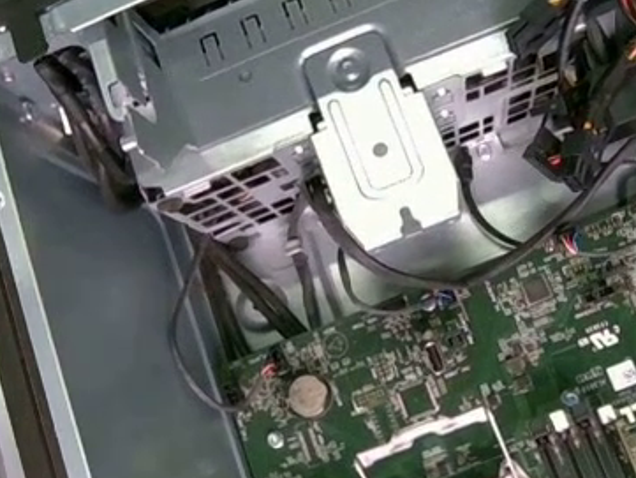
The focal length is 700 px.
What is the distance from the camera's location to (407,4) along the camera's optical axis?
0.184m

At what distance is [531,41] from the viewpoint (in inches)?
6.85

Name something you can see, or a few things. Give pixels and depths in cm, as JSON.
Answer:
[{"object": "drive cage", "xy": [362, 55], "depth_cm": 18.7}, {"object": "silvery cpu cover", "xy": [393, 447], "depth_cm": 19.7}]

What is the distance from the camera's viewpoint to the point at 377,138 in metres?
0.185

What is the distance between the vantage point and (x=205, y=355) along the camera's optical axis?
0.219 metres

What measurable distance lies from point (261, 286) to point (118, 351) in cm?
6.3

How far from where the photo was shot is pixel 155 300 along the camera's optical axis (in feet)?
0.673

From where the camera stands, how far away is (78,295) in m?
0.166

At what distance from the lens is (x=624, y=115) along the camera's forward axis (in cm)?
17.4

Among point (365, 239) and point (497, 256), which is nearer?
point (365, 239)

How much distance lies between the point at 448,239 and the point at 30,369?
125 millimetres

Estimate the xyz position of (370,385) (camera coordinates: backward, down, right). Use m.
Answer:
(-0.214, 0.045, 0.017)

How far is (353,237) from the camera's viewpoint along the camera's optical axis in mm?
194

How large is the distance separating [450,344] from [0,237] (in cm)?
12.4

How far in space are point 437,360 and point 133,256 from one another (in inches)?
3.62

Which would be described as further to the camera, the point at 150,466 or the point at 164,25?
the point at 164,25

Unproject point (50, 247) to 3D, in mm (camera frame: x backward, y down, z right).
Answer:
(-163, 2, -58)

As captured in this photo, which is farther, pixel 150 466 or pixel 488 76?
pixel 488 76
